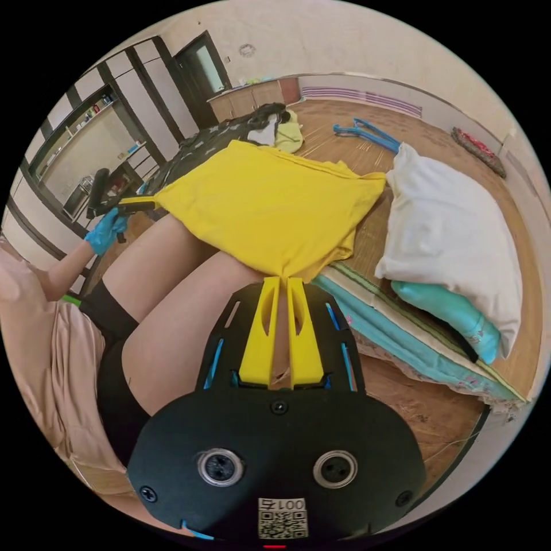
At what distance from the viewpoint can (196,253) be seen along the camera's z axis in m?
0.33

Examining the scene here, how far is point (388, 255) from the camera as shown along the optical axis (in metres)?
0.16

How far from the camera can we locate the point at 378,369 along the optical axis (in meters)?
0.57

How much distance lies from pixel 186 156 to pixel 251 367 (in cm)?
72.8

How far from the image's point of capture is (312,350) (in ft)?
0.23

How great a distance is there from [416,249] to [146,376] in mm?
341

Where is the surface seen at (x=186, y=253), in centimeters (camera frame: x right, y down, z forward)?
(-19.6, -5.7, 31.2)

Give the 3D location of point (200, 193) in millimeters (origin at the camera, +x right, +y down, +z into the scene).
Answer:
(-173, -194, 305)

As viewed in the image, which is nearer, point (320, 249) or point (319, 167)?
point (320, 249)

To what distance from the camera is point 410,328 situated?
0.19 m

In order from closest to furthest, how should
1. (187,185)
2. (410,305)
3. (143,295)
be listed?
(410,305), (143,295), (187,185)

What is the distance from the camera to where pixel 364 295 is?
216mm

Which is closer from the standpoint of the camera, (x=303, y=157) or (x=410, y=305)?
(x=410, y=305)

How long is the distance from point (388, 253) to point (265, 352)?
171 millimetres

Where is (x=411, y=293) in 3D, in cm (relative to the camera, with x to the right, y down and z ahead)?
(14.6, 1.4, 13.9)

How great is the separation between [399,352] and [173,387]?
0.33m

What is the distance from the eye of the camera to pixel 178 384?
0.486 feet

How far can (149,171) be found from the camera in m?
1.75

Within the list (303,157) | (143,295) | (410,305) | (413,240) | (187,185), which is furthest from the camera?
(303,157)

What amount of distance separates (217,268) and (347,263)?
19.4cm

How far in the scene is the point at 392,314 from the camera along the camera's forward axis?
0.20 metres

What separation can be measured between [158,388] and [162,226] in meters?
0.31

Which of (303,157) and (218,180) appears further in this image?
(303,157)
